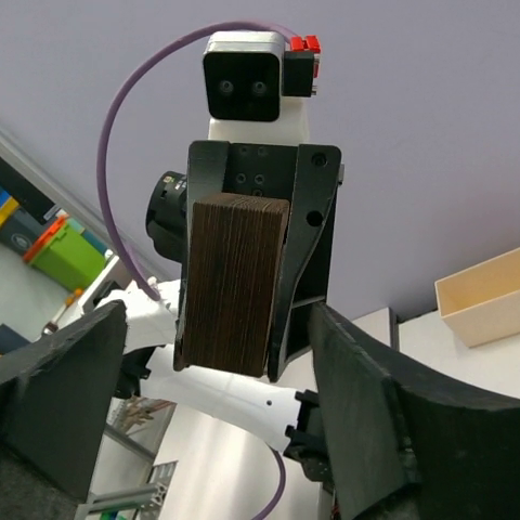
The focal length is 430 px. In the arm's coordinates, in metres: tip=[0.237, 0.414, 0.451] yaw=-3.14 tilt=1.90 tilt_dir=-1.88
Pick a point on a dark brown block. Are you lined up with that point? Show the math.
Dark brown block: at (238, 230)
Going straight down, the gripper lands at: (216, 310)
Gap right in the picture: about 0.025 m
Gap up in the picture: about 0.000 m
Picture right, in the arm's axes = (cos(yaw), sin(yaw)) = (cos(-3.14), sin(-3.14)) = (-1.000, -0.002)
Picture up, in the arm's axes = (-sin(yaw), cos(yaw)) = (0.002, -1.000)
Move = gap right * picture right + gap up * picture up = 0.025 * (-1.000, -0.002) + 0.000 * (0.002, -1.000) = (-0.025, 0.000) m
Goal = tip + move = (0.237, 0.414) + (-0.025, 0.000) = (0.212, 0.414) m
Length of the move = sqrt((-0.025)^2 + 0.000^2) = 0.025 m
Lined up (within 0.02 m)? 0.025 >= 0.02, so no
